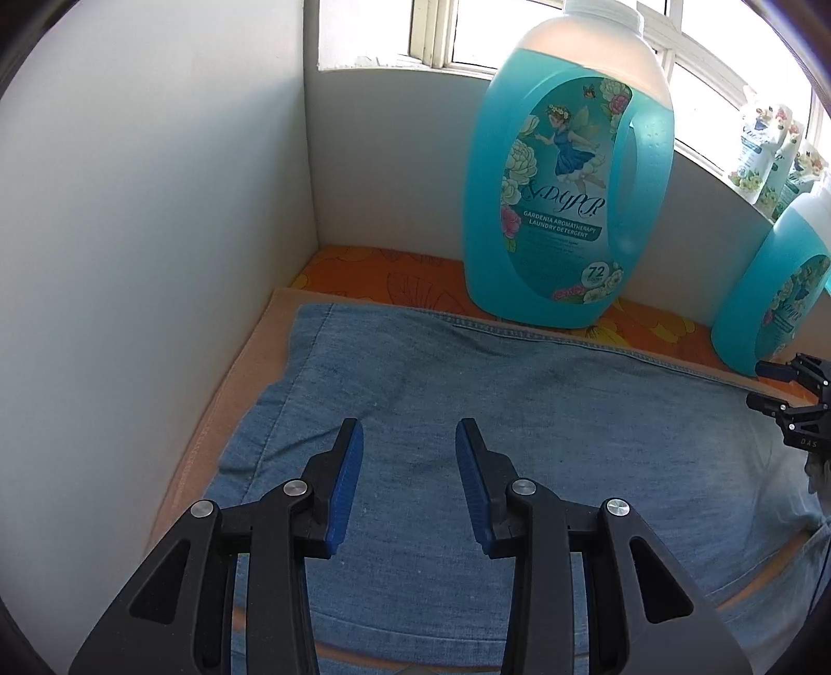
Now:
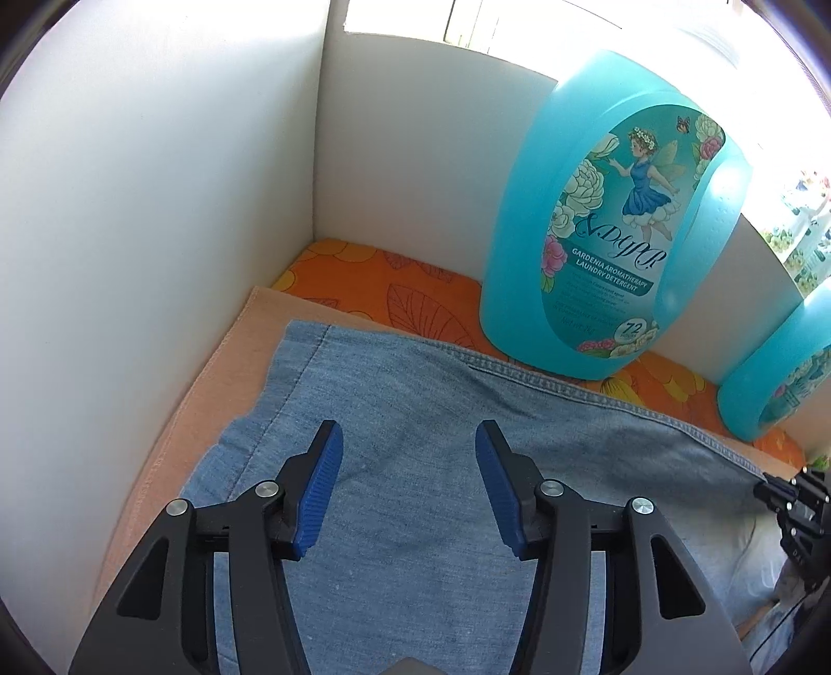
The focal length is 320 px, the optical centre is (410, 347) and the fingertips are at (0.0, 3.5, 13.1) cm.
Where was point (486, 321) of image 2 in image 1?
[472, 290]
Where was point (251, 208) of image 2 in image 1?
[266, 224]
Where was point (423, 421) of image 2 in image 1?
[418, 367]
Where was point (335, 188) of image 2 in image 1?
[332, 203]
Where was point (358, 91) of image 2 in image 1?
[338, 119]
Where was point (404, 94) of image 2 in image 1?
[375, 116]
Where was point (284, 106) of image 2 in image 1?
[281, 140]
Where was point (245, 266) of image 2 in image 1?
[266, 270]
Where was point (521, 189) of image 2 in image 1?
[476, 174]
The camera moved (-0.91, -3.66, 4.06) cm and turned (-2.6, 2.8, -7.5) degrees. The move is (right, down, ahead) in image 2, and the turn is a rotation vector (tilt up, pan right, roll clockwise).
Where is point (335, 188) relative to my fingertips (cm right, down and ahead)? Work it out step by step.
Same point in image 1: (332, 203)
Lens distortion: too large to triangulate
Depth by eye ≈ 24.5 cm
Right of the camera ≈ -6.4 cm
Down from the camera ≈ -13.7 cm
Offset = (right, down, depth) − fingertips = (-6.4, -13.7, 24.5) − (0.0, 3.5, 13.1) = (-6.4, -17.2, 11.4) cm
Would the fingertips close on that exact spot? no
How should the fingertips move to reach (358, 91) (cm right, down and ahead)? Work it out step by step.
Same point in image 1: (338, 119)
Lens distortion: too large to triangulate
Depth by eye ≈ 17.4 cm
Right of the camera ≈ -3.8 cm
Down from the camera ≈ -18.5 cm
Offset = (right, down, depth) − fingertips = (-3.8, -18.5, 17.4) − (0.0, 3.5, 13.1) = (-3.8, -22.0, 4.3) cm
Would the fingertips close on that exact spot? no
